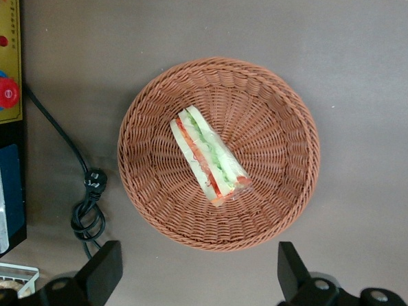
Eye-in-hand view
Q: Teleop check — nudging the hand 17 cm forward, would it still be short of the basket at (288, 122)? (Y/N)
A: Y
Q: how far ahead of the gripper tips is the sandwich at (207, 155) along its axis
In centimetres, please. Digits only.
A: 18.6
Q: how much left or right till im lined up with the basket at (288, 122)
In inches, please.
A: 4.4 right
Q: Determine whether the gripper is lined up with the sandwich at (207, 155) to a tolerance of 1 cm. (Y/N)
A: N
